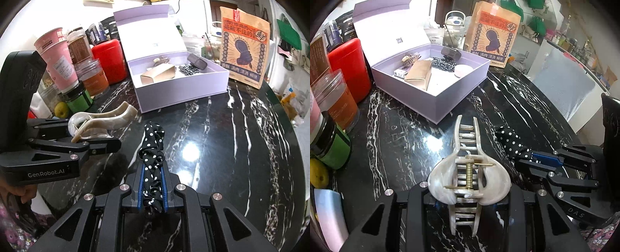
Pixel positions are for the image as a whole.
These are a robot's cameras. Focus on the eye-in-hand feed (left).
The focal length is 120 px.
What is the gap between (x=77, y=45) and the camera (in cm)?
21.8

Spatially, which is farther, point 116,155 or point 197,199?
point 116,155

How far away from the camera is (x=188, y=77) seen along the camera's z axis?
0.207m

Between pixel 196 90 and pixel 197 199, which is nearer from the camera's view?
pixel 197 199

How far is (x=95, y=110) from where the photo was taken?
28.9 centimetres

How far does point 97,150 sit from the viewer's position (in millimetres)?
115

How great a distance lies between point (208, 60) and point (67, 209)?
0.467m

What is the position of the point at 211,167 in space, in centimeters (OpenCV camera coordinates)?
(8.2, 4.8, 14.6)

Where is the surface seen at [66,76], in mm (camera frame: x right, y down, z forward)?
(-212, -137, 214)

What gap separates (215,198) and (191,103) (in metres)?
0.212

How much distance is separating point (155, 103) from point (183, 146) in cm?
10.5

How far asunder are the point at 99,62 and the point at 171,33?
0.931 ft

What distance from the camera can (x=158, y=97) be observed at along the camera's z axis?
0.224 meters

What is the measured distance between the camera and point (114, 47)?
29.0 centimetres

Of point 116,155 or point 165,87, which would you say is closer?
point 116,155

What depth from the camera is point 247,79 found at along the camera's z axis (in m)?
0.250

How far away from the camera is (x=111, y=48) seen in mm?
285
